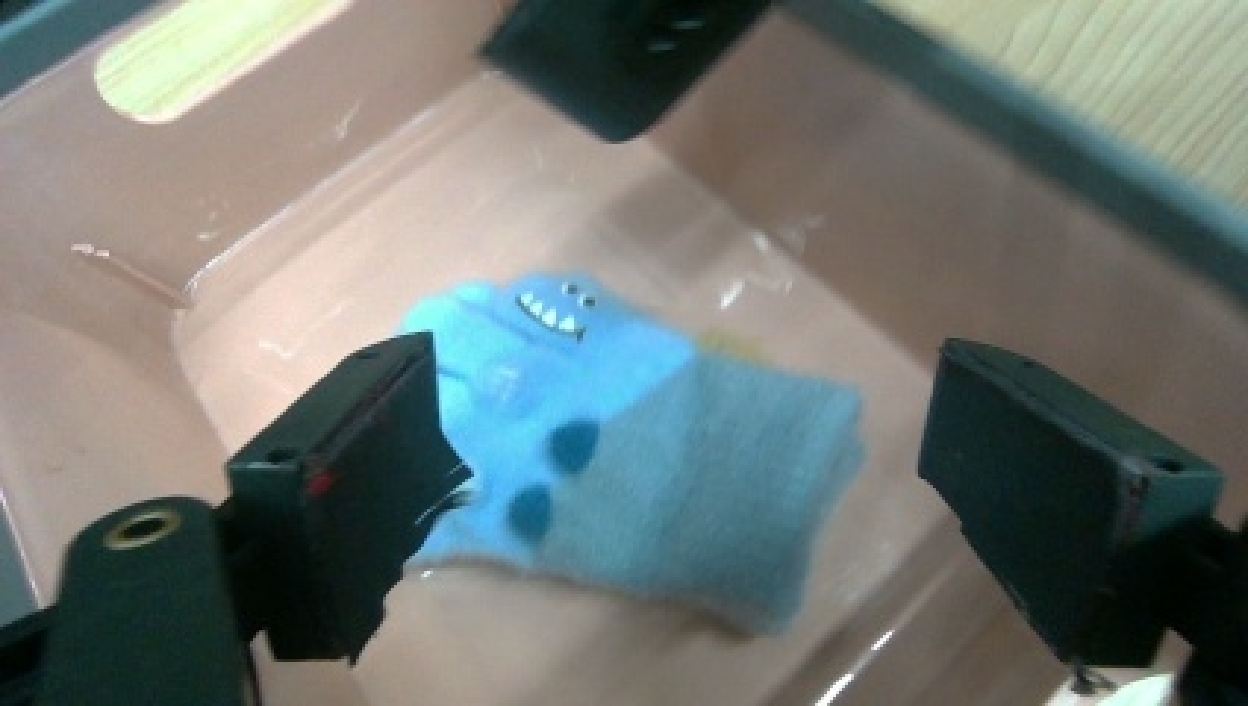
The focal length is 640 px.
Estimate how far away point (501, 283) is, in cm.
21.2
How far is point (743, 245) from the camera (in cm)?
20.6
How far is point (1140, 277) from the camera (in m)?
0.115
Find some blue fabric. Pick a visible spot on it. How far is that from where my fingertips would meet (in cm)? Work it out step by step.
Where the fingertips would meet: pixel (678, 396), depth ~ 11.4 cm
Blue fabric: pixel (663, 457), depth ~ 15.2 cm
Forward = object depth - fingertip depth = 15.2 - 11.4 = 3.8 cm
Right of the fingertips ~ 0.0 cm
Down from the fingertips ~ 1.7 cm
Total distance = sqrt(forward**2 + right**2 + down**2) = sqrt(3.8**2 + 0.0**2 + 1.7**2) = 4.2 cm
